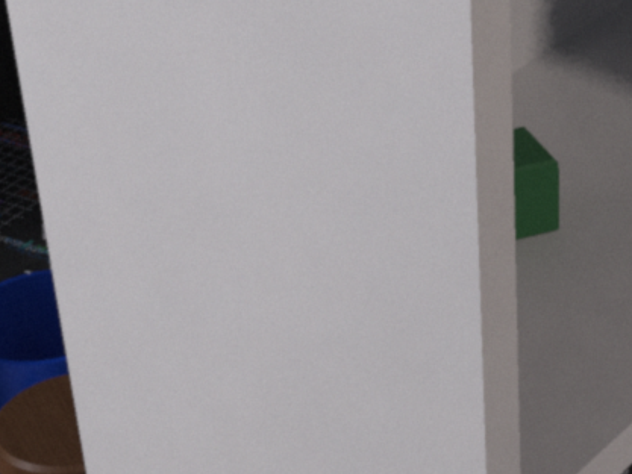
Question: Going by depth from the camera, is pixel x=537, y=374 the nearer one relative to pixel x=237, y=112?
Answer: No.

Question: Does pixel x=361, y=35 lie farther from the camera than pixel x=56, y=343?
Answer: No.

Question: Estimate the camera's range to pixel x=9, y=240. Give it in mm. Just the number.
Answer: 1147

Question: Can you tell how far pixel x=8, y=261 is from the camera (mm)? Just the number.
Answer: 1125

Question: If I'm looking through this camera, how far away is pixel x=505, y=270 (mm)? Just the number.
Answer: 488

